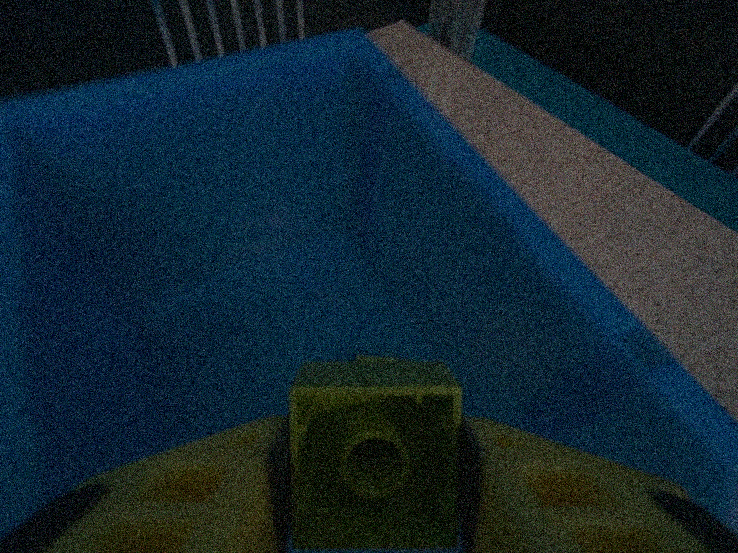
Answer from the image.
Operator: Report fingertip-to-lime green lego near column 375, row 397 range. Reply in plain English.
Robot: About 0.009 m from the lime green lego near column 375, row 397.
